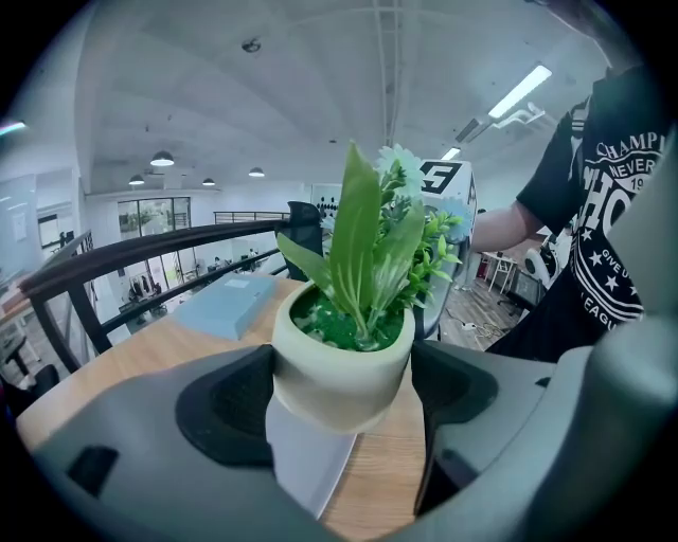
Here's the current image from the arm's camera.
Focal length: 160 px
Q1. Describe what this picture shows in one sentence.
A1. A gripper holds a small green plant in a cream pot above a wooden table in a bright office, with a person in a black printed T-shirt standing on the right.

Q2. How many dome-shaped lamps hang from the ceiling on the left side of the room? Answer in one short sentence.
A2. There are four dome-shaped lamps.

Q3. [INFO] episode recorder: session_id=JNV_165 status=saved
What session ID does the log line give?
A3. JNV_165

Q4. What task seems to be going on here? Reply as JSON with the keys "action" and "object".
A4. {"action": "gripping and moving", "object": "small potted plant"}

Q5. is the cream pot @ (341, 365) behind the box @ (228, 302) depth-wise
Answer yes or no.
A5. No.

Q6. Out of the spot at pixel (369, 393) and the spot at pixel (327, 313), which one is the farther away?
A6. spot at pixel (327, 313)

